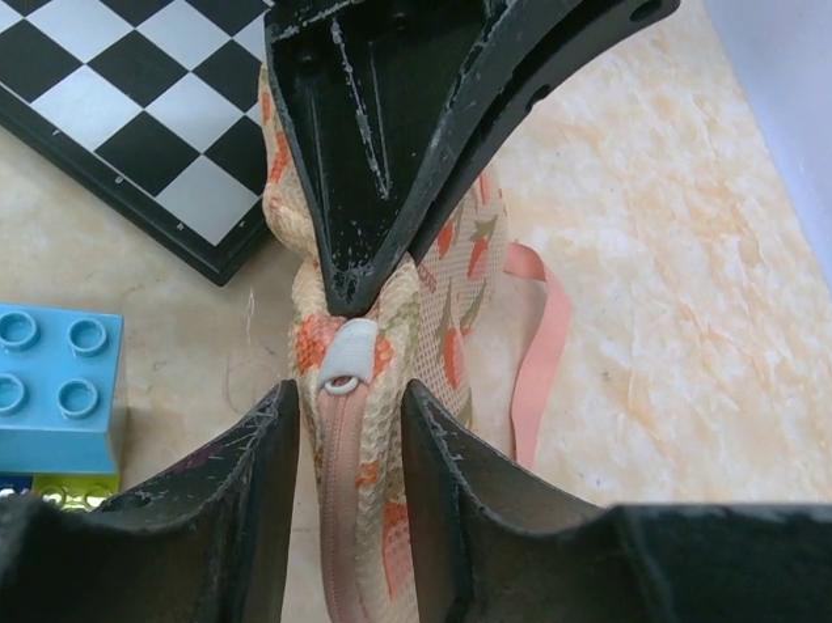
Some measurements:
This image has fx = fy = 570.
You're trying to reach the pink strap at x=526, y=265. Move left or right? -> Horizontally, the pink strap at x=526, y=265 is offset from the gripper to the right.
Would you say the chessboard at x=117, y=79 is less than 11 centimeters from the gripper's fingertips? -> No
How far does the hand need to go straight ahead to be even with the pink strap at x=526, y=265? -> Measured along the approach axis, the fingertips are short of the pink strap at x=526, y=265 by 0.174 meters.
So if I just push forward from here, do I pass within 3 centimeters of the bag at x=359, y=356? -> Yes
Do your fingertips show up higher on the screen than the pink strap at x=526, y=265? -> No.
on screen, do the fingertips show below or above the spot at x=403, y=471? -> The fingertips appear above the spot at x=403, y=471 in the picture.
